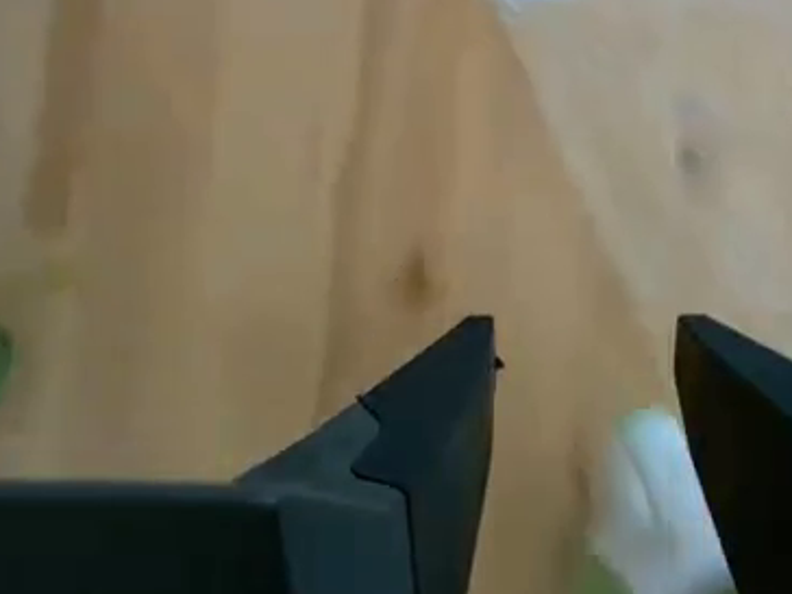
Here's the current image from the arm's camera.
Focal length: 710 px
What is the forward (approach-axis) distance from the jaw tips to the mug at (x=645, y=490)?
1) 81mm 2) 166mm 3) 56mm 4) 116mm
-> 4
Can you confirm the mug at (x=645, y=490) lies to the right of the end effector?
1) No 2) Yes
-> 2
